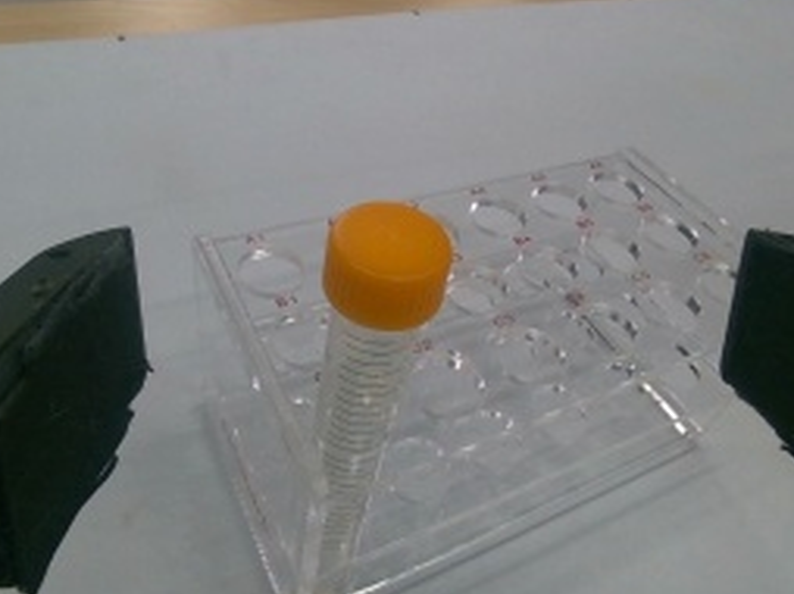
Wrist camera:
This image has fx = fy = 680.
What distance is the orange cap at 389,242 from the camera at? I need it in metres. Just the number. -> 0.111
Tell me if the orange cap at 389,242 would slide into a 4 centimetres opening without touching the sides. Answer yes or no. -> yes
